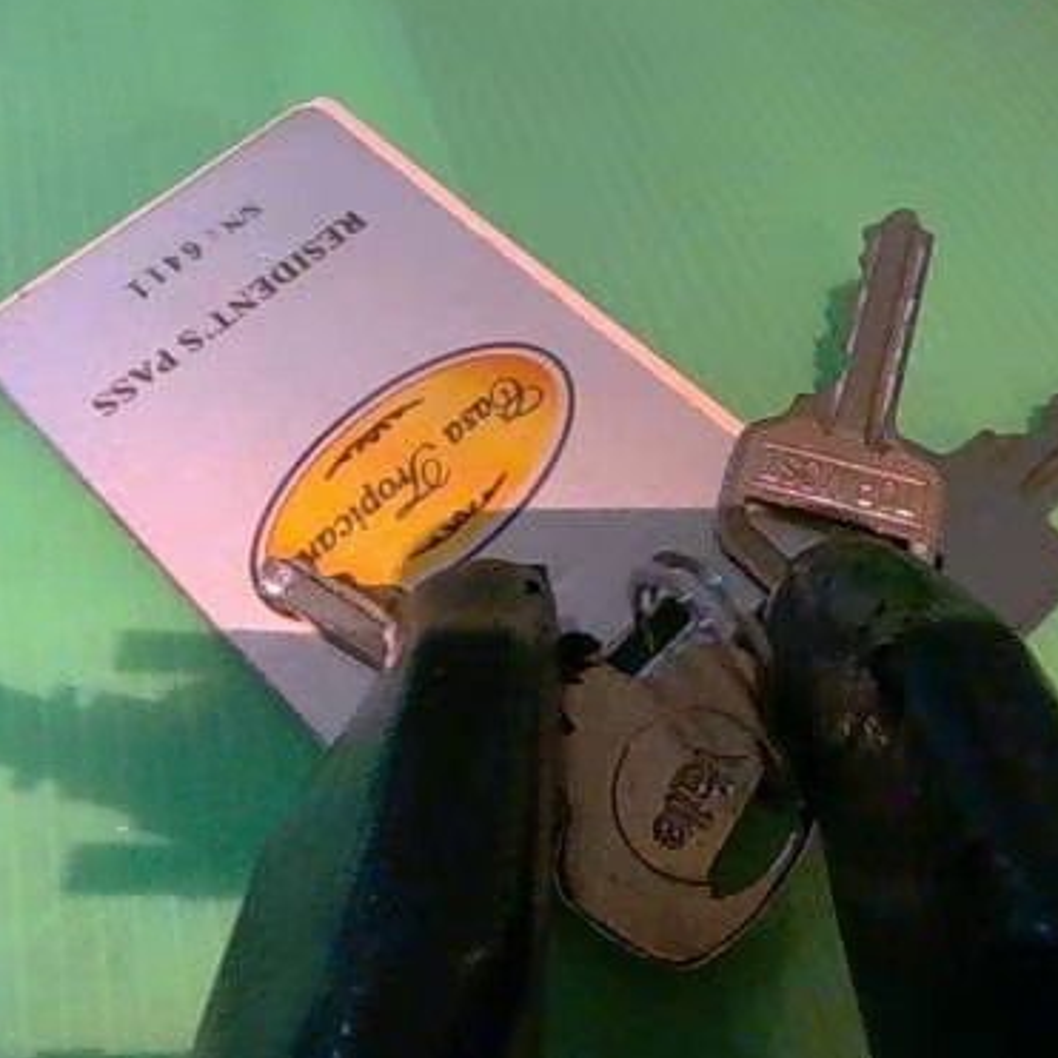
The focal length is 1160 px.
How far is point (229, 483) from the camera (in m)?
0.12
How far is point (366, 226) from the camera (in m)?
0.14
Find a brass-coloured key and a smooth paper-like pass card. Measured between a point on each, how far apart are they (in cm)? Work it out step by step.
Brass-coloured key: at (828, 463), depth ≈ 12.4 cm
Smooth paper-like pass card: at (303, 357), depth ≈ 12.9 cm
Difference across the image ≈ 5.9 cm
Depth difference = 12.9 − 12.4 = 0.5 cm
Total distance = √(difference across the image² + depth difference²) = √(5.9² + 0.5²) = 5.9 cm
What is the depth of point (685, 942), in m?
0.10
